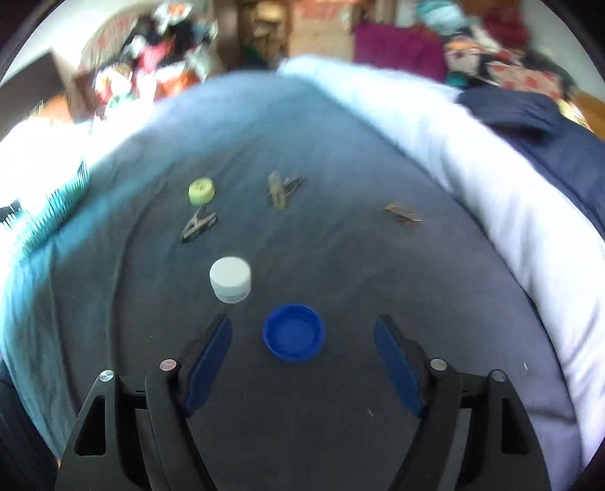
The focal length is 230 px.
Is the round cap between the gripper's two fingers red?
No, the round cap between the fingers is blue.
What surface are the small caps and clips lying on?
They are lying on a dark grey-blue cloth that covers the bed.
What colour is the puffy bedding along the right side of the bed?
White or pale lavender
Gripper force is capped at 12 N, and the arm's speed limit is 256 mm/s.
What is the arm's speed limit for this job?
256 mm/s
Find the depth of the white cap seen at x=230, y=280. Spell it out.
Sixteen centimetres
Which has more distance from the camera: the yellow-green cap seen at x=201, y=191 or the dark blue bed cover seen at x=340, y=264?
The yellow-green cap
